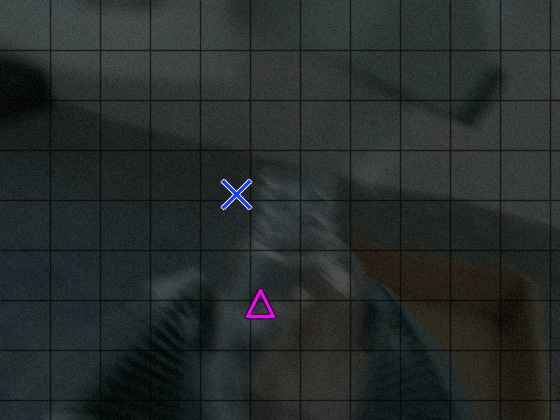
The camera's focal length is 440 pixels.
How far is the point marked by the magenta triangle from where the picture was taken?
Approx. 0.107m.
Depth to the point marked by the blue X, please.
Approx. 0.492m.
